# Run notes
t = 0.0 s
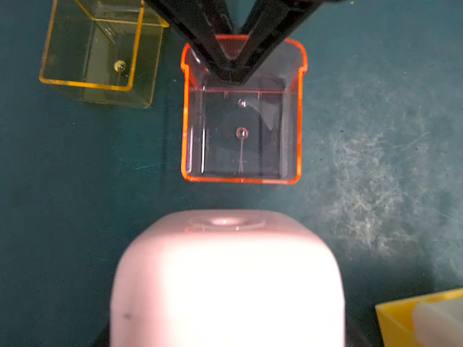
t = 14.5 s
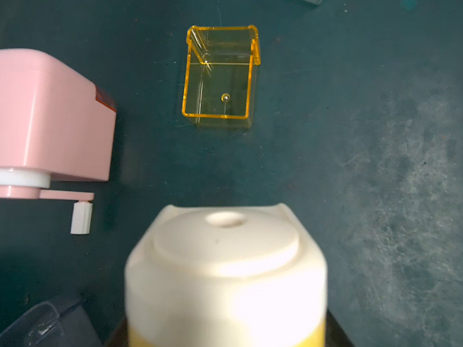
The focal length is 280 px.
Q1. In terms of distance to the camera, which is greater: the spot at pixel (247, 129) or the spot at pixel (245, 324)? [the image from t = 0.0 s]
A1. the spot at pixel (247, 129)

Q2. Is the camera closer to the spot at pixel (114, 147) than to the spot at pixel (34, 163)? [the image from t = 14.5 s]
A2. no

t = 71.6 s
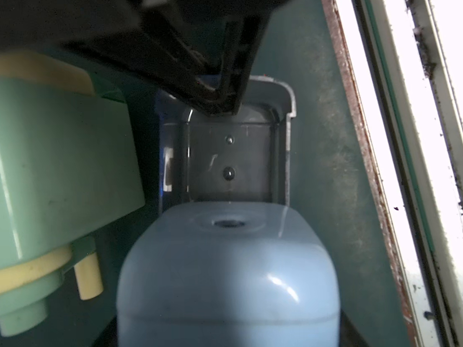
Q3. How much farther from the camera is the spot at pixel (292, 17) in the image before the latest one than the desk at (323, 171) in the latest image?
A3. 7.2 cm

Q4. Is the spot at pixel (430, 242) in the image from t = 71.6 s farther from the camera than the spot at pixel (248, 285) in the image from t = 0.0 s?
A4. yes

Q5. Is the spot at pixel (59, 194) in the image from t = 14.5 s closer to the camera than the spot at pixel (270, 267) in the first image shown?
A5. no

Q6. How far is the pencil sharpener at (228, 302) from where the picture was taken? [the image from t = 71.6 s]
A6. 6.5 cm

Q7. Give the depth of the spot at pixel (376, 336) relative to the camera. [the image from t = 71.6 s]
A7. 13.6 cm

